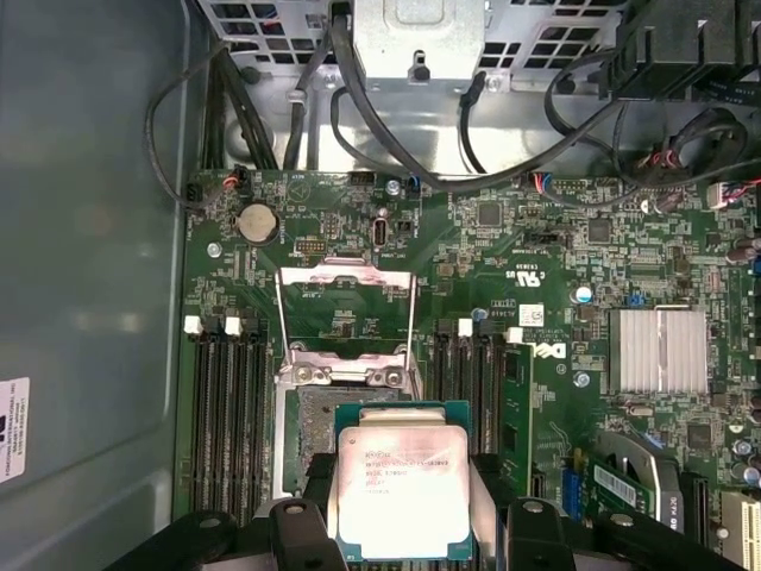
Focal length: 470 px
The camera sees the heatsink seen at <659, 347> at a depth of 9 in.
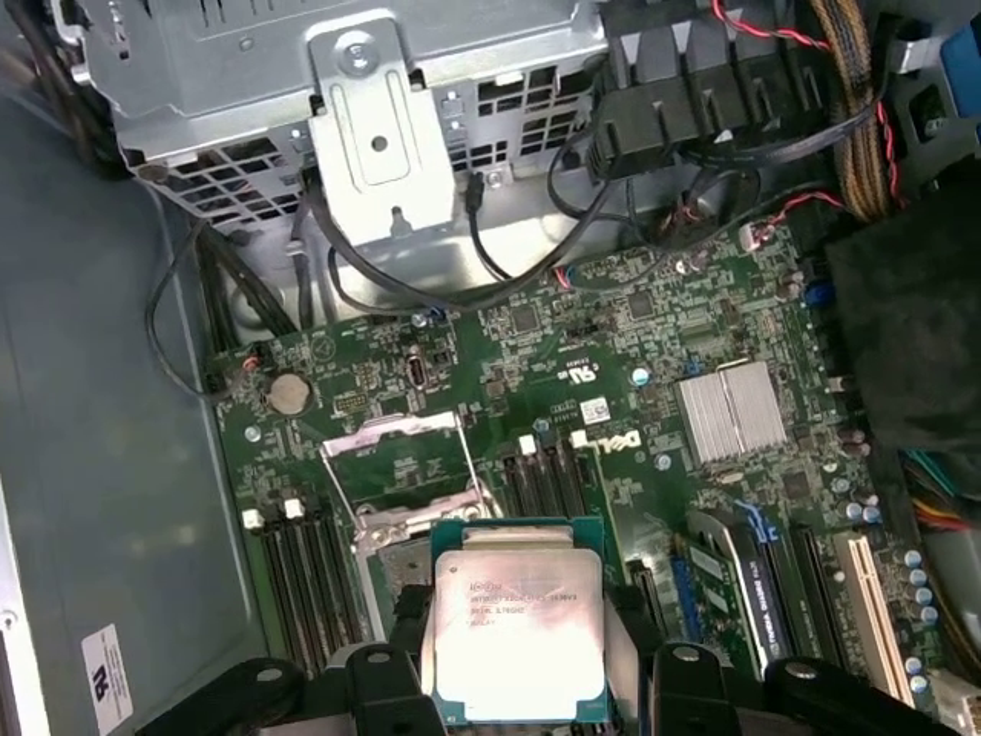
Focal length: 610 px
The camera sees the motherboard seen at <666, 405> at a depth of 12 in.
